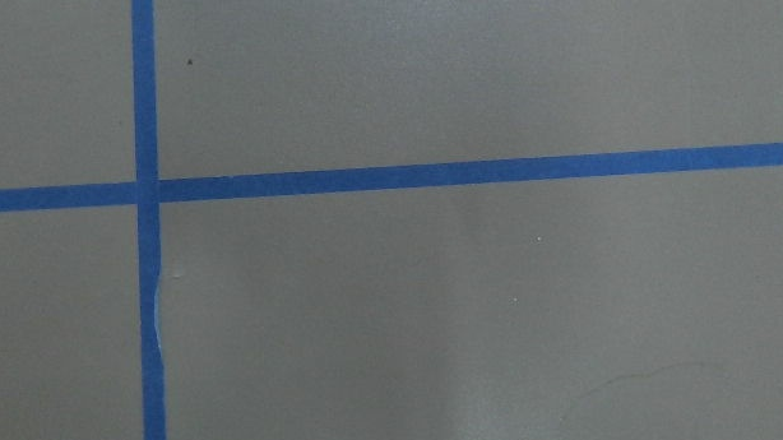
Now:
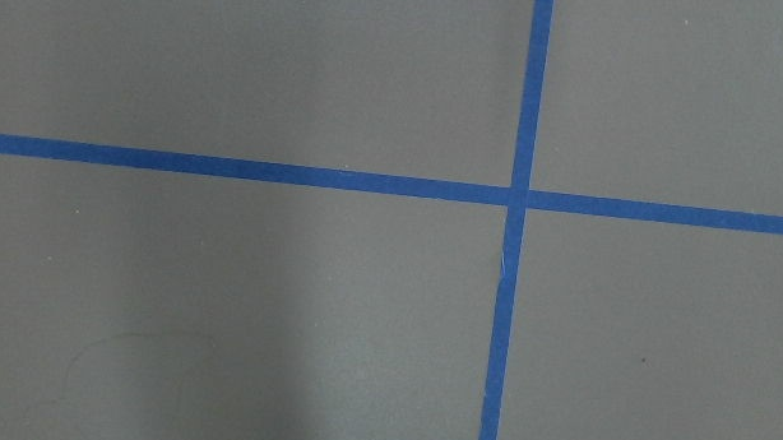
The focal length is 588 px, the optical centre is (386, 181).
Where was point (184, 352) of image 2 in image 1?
[676, 389]
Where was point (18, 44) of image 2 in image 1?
[436, 62]
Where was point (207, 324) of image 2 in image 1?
[697, 350]
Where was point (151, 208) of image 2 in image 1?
[610, 222]
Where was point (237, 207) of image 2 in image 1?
[707, 204]
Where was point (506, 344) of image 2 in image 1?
out of view
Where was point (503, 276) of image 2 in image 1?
out of view
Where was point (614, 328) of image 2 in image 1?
out of view
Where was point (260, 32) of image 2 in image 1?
[696, 3]
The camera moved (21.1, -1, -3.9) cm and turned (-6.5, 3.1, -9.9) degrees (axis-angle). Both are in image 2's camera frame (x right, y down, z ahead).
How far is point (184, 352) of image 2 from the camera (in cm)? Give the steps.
Same point in image 1: (676, 389)
Lens distortion: small
With the camera's turn undone = (676, 389) rotated by (6.5, -3.1, 9.9) degrees = (596, 354)
Parallax in x = 596 − 184 = 412 px
Pixels from centre = 596 − 386 = 210 px
Depth = (focal length × move right − pixels from centre × move ahead) ÷ parallax = (588 × 21.1 − 210 × (-3.9)) ÷ 412 = (12406.8 − (-819)) ÷ 412 = 13225.8 ÷ 412 = 32.1 cm
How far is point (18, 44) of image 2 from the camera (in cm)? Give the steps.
Same point in image 1: (436, 62)
Lens distortion: small
With the camera's turn undone = (436, 62) rotated by (6.5, -3.1, 9.9) degrees = (431, 0)
Parallax in x = 431 − 18 = 413 px
Pixels from centre = 431 − 386 = 45 px
Depth = (focal length × move right − pixels from centre × move ahead) ÷ parallax = (588 × 21.1 − 45 × (-3.9)) ÷ 413 = (12406.8 − (-175.5)) ÷ 413 = 12582.3 ÷ 413 = 30.5 cm
